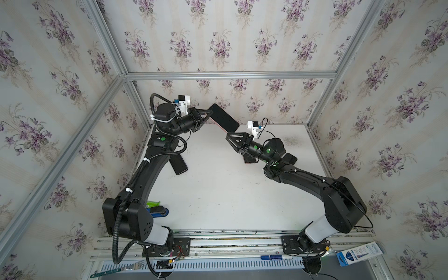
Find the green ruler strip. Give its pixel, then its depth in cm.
(113, 270), 68.3 cm
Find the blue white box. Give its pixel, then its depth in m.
(347, 256), 0.713 m
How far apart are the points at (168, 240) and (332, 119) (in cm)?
110.6
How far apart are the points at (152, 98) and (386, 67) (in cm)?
95.3
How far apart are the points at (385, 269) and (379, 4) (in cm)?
111.8
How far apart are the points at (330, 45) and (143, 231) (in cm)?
114.6
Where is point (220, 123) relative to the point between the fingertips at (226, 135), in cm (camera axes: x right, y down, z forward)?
-2.7, -5.0, -0.9
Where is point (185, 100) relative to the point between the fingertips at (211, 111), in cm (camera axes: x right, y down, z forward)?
-10.0, -4.0, -3.3
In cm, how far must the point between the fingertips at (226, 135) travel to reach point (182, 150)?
22.0
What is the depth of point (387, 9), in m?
0.720
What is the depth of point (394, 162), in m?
0.690
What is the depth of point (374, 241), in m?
0.752
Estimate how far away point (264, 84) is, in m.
1.083
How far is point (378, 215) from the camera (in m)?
0.753
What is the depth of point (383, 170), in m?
0.736
